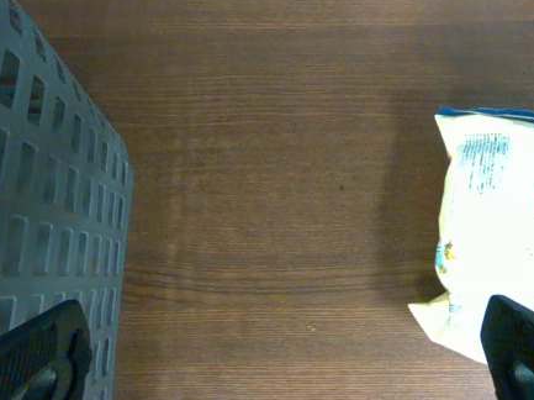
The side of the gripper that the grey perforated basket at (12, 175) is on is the left.
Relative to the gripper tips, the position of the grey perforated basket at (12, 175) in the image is higher.
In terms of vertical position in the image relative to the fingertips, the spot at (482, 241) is further up.
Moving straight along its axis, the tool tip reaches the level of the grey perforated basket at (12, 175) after 0.094 metres.
